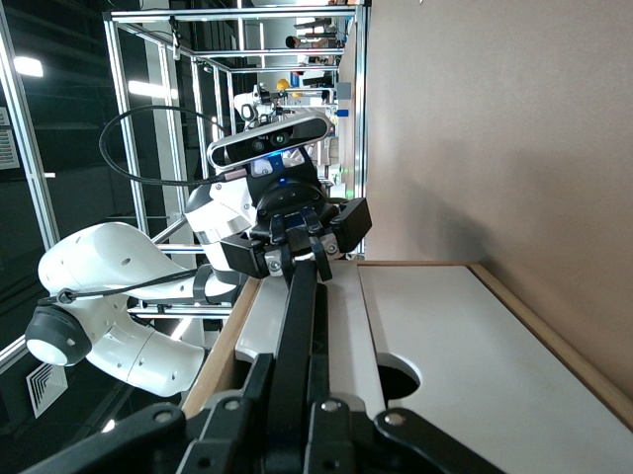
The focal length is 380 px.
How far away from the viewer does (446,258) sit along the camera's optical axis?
0.448 metres

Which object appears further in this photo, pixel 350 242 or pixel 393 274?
pixel 393 274

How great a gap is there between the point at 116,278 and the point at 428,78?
1.627ft

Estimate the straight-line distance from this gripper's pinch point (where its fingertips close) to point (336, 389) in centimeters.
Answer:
2.5

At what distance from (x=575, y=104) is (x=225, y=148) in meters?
0.247

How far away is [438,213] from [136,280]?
40.4 cm

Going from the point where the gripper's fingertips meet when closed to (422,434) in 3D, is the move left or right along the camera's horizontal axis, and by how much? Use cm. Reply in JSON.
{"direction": "right", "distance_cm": 3.9}

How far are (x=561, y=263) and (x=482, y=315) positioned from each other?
0.057m

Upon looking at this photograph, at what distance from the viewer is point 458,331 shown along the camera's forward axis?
9.09 inches

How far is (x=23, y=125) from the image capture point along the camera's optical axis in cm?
133.4

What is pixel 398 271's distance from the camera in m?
0.337

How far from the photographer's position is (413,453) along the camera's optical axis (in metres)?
0.097

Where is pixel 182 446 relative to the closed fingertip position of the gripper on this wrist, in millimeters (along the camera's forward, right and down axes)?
(-57, -28, -1)

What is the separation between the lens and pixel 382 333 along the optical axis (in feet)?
0.754

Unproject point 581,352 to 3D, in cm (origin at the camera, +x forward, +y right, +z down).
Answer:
(21.2, 14.6, 6.4)

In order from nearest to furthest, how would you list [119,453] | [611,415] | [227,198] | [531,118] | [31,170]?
[119,453] → [611,415] → [531,118] → [227,198] → [31,170]

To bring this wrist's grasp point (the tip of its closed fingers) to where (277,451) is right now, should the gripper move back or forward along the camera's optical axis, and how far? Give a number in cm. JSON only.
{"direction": "back", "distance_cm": 4.7}

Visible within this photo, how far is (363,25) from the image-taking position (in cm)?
166.7

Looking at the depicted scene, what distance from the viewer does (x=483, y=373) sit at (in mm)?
191

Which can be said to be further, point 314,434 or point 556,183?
point 556,183

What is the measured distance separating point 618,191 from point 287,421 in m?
0.186

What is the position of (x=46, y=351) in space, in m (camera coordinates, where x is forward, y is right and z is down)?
(0.527, -0.378, 0.157)

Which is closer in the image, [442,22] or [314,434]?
[314,434]

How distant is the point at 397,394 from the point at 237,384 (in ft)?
0.274

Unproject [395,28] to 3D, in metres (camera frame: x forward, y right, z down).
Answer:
(0.759, 0.152, -0.421)

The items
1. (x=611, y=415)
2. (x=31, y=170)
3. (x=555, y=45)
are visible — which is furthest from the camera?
(x=31, y=170)

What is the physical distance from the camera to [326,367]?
0.146 m
